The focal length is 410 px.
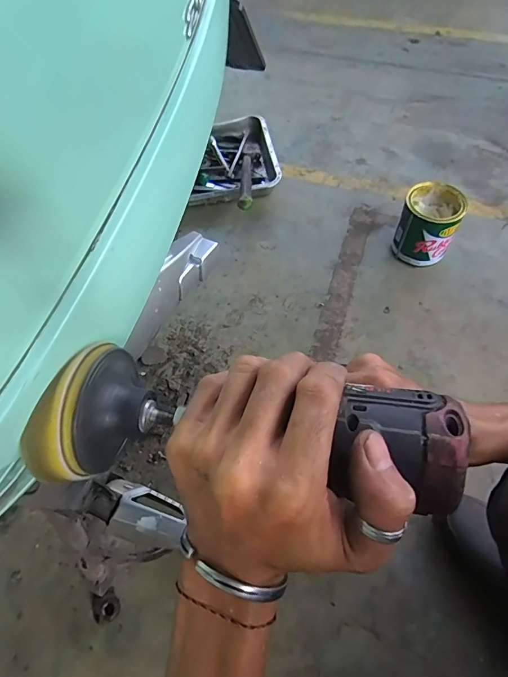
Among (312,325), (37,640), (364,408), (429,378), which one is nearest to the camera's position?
(364,408)

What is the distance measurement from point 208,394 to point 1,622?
0.577 m

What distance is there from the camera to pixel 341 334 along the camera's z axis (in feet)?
2.529

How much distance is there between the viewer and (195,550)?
8.14 inches

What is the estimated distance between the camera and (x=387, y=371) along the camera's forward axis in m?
0.259

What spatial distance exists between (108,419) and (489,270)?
0.847 metres

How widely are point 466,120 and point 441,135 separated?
110mm

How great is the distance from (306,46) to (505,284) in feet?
3.411

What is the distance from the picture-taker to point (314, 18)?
1.442 metres

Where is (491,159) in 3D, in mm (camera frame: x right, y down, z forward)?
(581, -439, 1010)

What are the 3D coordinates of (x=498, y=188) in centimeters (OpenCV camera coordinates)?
(56.5, -34.7, 95.2)

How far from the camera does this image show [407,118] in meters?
1.127

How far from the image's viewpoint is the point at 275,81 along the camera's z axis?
127.5 cm

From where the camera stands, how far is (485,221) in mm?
878

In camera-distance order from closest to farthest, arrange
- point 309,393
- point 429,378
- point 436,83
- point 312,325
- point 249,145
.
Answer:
point 309,393 → point 429,378 → point 312,325 → point 249,145 → point 436,83

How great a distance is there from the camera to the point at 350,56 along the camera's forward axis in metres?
1.328

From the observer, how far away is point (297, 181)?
1.022 m

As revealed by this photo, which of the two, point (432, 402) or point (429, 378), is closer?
point (432, 402)

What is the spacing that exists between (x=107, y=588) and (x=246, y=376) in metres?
0.527

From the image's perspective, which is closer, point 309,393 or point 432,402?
point 309,393

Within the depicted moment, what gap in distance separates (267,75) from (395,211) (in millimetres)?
687

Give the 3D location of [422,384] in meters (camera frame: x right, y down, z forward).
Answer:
(0.293, 0.080, 0.719)
